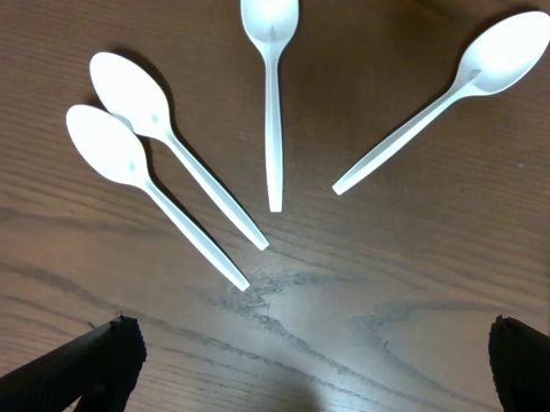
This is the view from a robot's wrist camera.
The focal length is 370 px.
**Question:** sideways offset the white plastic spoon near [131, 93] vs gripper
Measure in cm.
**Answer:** 12.0 left

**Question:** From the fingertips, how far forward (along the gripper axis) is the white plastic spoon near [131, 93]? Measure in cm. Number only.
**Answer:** 18.4

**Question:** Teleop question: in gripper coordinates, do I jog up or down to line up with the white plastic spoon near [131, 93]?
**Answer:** up

